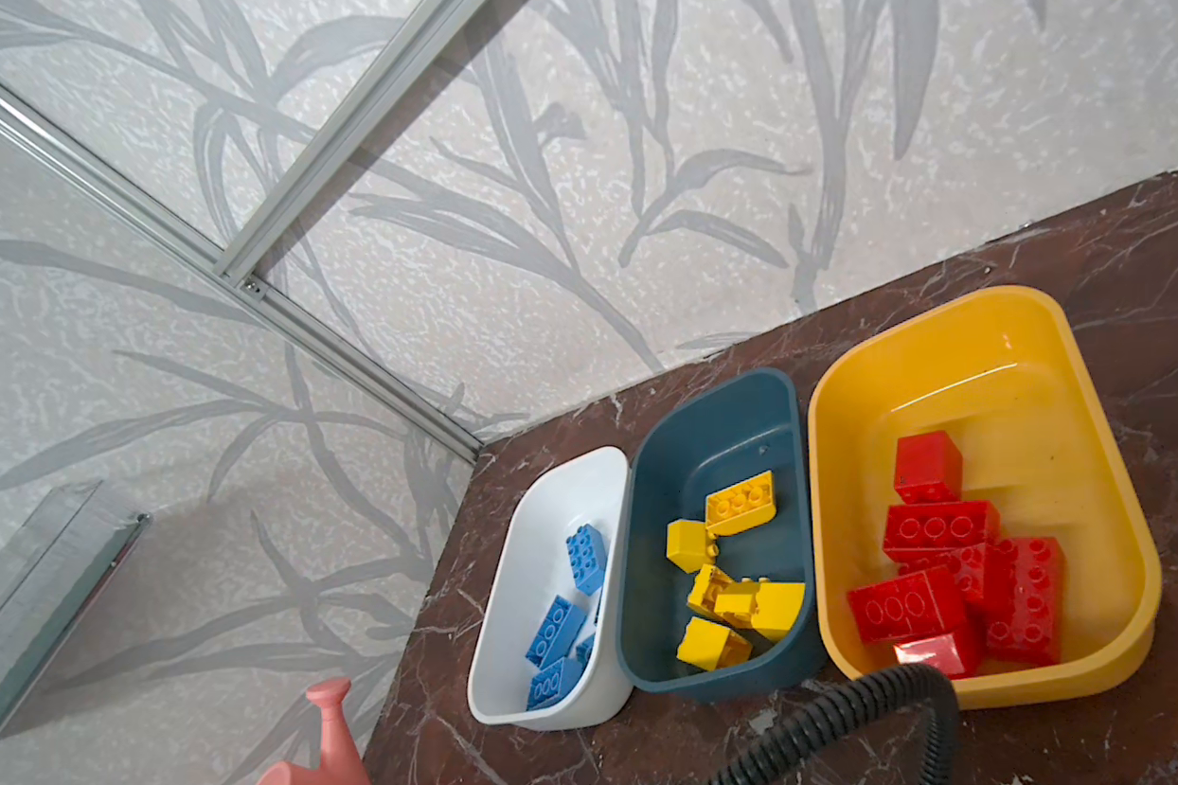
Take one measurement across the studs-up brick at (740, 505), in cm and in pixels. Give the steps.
True size ~ 6.3 cm
Edges: (705, 518), (774, 494)
Size in pixels = sqrt((774 - 705)**2 + (518 - 494)**2) = 73 px
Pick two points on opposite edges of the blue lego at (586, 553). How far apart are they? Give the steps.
True size ~ 6.5 cm
Edges: (581, 526), (594, 593)
Size in pixels = sqrt((594 - 581)**2 + (593 - 526)**2) = 68 px
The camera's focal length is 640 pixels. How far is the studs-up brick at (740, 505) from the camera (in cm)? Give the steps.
Distance from the camera = focal length * true size / size in pixels = 640 * 6.3 / 73 = 55.2 cm
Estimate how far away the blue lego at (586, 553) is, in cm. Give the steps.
Distance from the camera = focal length * true size / size in pixels = 640 * 6.5 / 68 = 61.2 cm
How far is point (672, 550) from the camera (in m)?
0.540
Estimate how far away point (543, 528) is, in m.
0.690
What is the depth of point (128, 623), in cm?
70.1
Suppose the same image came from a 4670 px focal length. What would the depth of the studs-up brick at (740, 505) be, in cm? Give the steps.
Distance from the camera = focal length * true size / size in pixels = 4670 * 6.3 / 73 = 403.0 cm
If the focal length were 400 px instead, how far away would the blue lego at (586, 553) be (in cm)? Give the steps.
Distance from the camera = focal length * true size / size in pixels = 400 * 6.5 / 68 = 38.2 cm
